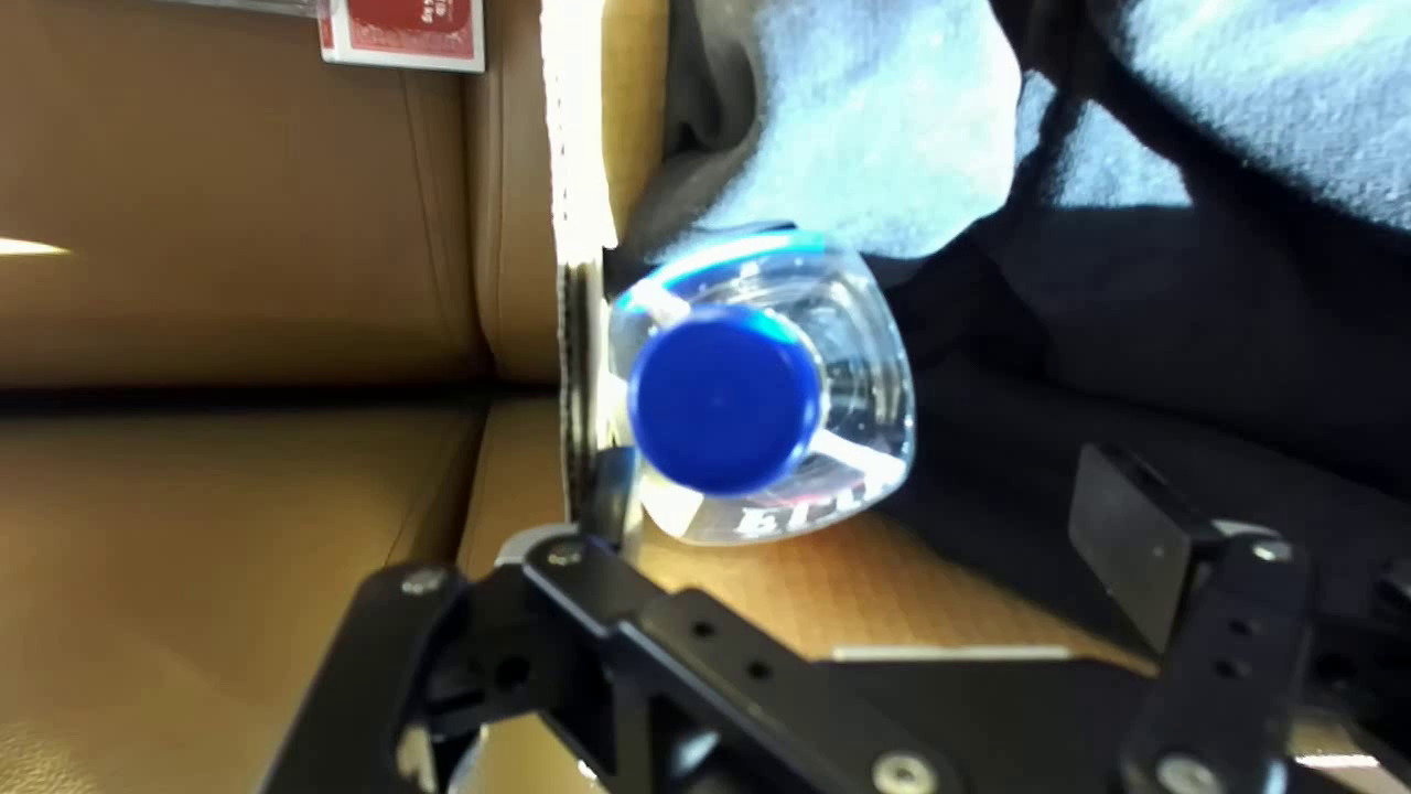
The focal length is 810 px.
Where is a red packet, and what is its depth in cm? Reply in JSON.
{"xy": [419, 34], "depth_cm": 35.3}
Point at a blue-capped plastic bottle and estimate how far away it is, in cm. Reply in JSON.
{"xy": [756, 389], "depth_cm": 13.7}
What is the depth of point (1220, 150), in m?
0.20
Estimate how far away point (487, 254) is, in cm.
41.3
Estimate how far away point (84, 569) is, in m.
0.28
